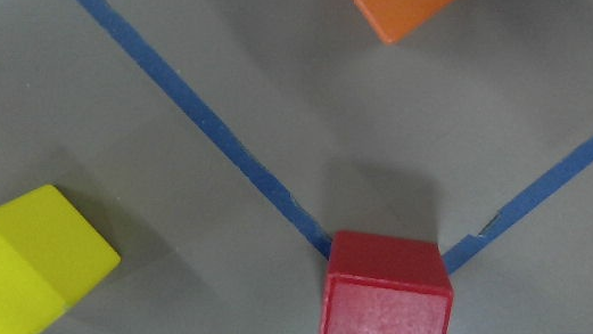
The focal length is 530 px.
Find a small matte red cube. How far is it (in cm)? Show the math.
Location: (388, 292)
Opposite edges: (323, 306), (447, 323)
Size in the image = sqrt((447 - 323)^2 + (323 - 306)^2) = 125 px
Real size: about 4.8 cm
Depth = focal length * real size / size in the image = 530 * 4.8 / 125 = 20.4 cm
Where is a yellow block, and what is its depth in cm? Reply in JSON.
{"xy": [47, 257], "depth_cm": 21.6}
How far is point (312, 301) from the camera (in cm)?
25.8
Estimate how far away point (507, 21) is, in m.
0.224
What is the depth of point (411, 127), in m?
0.236
